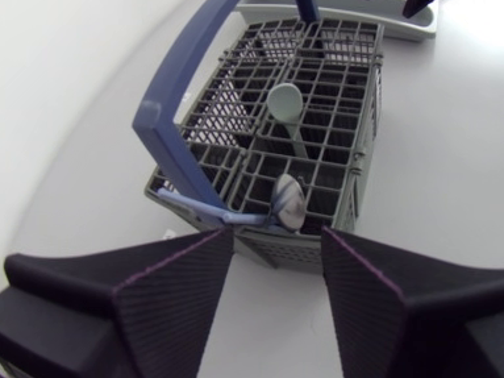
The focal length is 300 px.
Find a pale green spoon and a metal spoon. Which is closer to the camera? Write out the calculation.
Pale green spoon: at (284, 102), depth ≈ 20.2 cm
Metal spoon: at (288, 198), depth ≈ 15.6 cm
Compare the depths: 15.6 < 20.2
Closer to the camera: metal spoon
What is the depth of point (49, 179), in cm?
44.2
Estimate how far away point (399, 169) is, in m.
0.302
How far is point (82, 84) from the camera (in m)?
0.516
